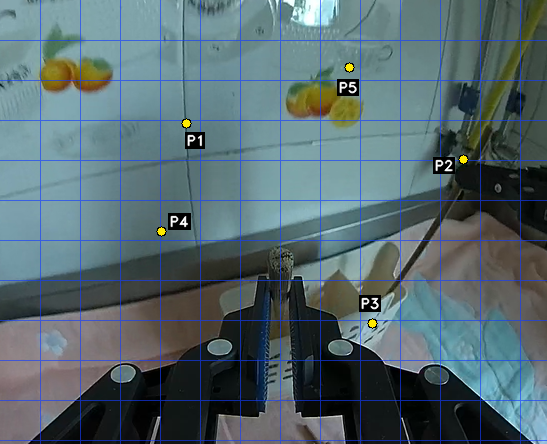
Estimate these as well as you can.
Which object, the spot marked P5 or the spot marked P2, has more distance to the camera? The spot marked P2.
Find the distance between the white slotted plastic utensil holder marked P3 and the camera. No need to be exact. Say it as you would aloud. Twenty-nine centimetres.
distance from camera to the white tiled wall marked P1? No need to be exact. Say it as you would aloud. Twenty-six centimetres.
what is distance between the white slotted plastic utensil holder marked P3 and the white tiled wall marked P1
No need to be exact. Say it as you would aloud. Twenty-six centimetres.
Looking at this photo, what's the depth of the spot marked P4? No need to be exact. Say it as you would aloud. Thirty-two centimetres.
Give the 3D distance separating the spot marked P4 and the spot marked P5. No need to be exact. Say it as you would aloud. Twenty-six centimetres.
